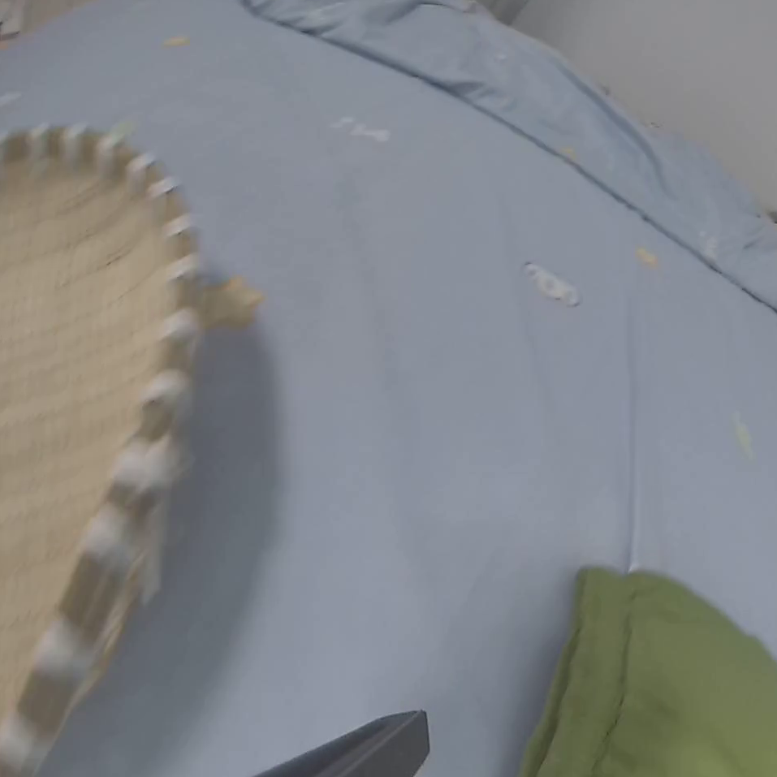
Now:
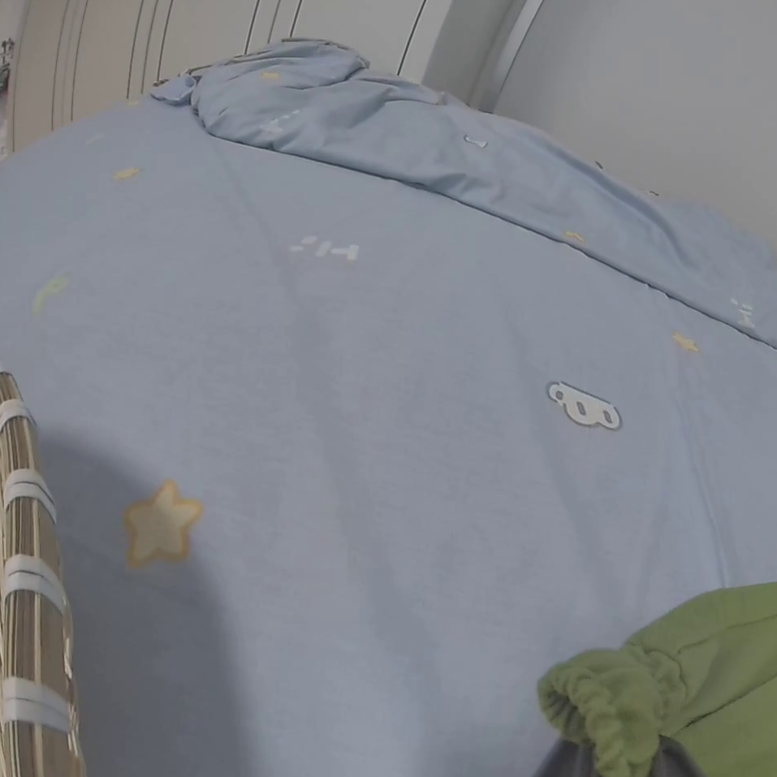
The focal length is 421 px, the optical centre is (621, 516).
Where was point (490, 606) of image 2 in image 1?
[466, 395]
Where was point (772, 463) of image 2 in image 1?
[701, 364]
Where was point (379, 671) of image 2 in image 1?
[385, 417]
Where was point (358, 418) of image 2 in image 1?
[384, 259]
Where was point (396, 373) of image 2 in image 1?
[413, 233]
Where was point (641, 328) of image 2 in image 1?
[611, 238]
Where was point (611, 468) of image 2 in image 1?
[567, 331]
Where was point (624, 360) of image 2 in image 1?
[592, 259]
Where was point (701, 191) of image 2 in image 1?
[703, 130]
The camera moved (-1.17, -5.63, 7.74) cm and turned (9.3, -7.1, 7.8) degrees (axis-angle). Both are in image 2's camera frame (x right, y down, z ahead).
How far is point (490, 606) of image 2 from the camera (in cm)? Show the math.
Match in image 1: (466, 395)
Lens distortion: too large to triangulate
Estimated depth: about 16.3 cm
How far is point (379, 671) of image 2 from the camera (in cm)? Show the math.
Match in image 1: (385, 417)
Lens distortion: too large to triangulate
Estimated depth: about 12.9 cm
